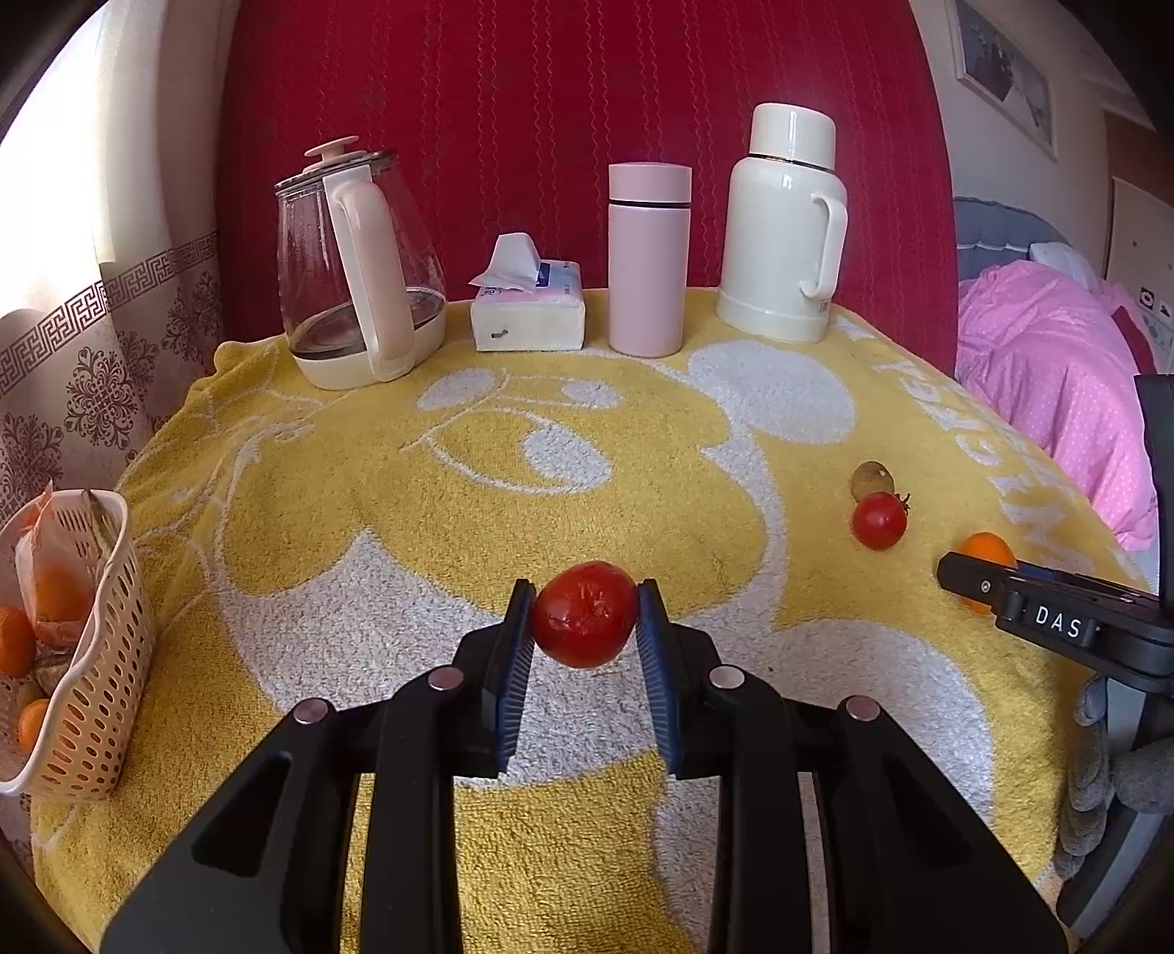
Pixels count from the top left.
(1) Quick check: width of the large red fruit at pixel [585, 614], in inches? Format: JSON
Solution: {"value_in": 1.0}
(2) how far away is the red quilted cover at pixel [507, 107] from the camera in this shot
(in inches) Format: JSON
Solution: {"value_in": 23.3}
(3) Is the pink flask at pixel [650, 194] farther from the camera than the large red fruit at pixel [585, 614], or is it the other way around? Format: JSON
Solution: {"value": "pink flask"}
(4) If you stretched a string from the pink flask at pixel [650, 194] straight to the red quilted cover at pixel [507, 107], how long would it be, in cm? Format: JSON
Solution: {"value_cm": 58.2}
